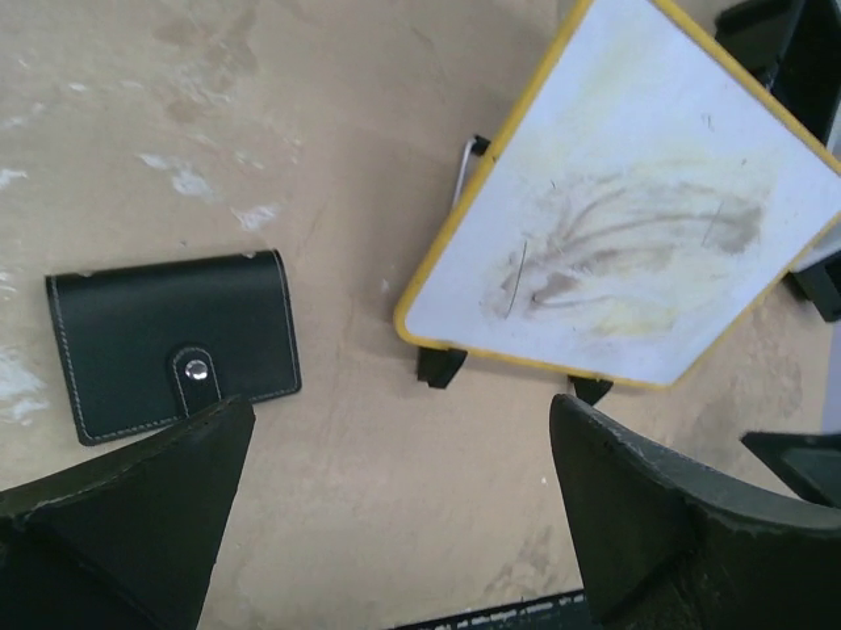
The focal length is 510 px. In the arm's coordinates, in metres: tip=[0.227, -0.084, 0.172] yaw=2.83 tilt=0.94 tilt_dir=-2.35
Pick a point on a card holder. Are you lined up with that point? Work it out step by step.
Card holder: pixel (164, 340)
Where the gripper would land, going straight down: (265, 359)
Error right in the image ≈ -0.048 m
Error up in the image ≈ 0.011 m
Image right, in the arm's axes = (cos(yaw), sin(yaw)) = (cos(2.83), sin(2.83)) = (-0.952, 0.307)
Image up, in the arm's axes = (-sin(yaw), cos(yaw)) = (-0.307, -0.952)
Move = error right × image right + error up × image up = -0.048 × (-0.952, 0.307) + 0.011 × (-0.307, -0.952) = (0.042, -0.025) m
Goal = tip + move = (0.227, -0.084) + (0.042, -0.025) = (0.269, -0.109) m
Distance to move = √(0.042² + (-0.025)²) = 0.049 m
Lined up (within 0.02 m)? 0.049 ≥ 0.02, so no
